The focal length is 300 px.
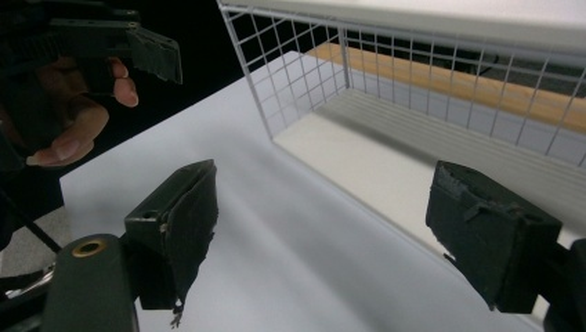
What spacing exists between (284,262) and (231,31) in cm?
24.6

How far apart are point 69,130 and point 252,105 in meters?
0.332

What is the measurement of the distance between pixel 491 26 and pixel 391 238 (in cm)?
20.3

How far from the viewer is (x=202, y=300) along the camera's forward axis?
0.279 metres

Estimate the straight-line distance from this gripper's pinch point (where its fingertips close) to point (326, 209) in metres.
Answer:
0.219

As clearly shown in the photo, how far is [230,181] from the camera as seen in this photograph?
0.394 meters

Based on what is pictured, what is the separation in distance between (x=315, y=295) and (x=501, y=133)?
276mm

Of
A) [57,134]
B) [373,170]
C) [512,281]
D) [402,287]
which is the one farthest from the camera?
[373,170]

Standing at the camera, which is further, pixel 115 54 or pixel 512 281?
pixel 115 54

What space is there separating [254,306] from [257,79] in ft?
1.477

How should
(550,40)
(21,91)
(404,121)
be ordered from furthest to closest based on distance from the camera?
1. (404,121)
2. (21,91)
3. (550,40)

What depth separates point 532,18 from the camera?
115mm

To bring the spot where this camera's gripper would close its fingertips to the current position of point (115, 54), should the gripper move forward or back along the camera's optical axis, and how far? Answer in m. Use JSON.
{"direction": "forward", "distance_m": 0.077}

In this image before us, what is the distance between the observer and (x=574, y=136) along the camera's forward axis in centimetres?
31.9

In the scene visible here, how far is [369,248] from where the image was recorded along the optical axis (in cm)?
28.1

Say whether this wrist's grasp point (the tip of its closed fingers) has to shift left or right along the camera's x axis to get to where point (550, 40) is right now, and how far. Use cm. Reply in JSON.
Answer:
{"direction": "right", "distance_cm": 8.8}

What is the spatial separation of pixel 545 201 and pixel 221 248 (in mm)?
305

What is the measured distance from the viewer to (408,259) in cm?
26.5

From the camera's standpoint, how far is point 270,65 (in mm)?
647

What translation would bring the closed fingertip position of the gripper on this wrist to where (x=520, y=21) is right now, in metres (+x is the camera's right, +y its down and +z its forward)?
(0.081, -0.063, 0.005)

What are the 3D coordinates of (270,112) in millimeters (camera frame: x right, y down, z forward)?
(-37, -87, 496)

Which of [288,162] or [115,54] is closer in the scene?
[115,54]

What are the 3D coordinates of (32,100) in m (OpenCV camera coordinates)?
(-0.167, -0.042, 0.192)

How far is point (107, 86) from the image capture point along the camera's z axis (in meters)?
0.211

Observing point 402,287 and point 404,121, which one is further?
point 404,121

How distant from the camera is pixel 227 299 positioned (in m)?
0.275

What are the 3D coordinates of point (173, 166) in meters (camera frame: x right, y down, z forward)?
(-0.178, 0.002, 0.448)
